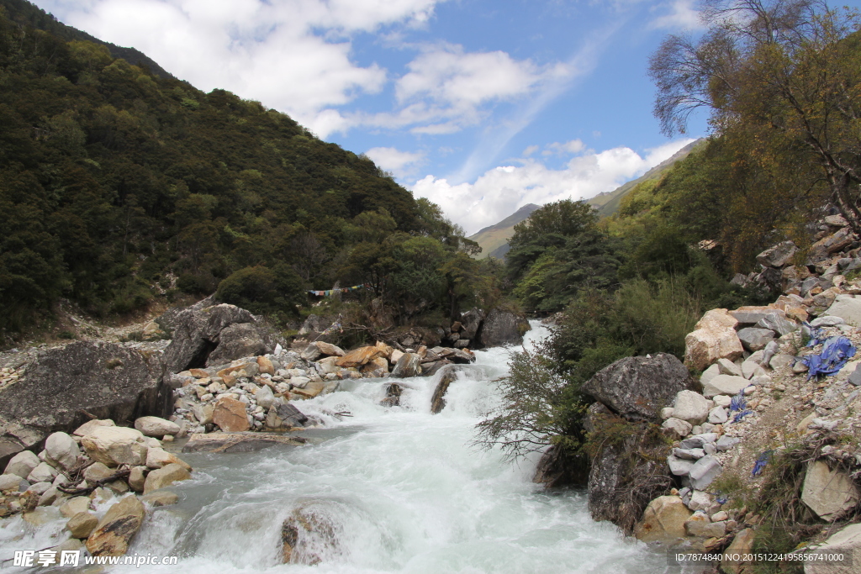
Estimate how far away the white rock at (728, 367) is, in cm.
614.8
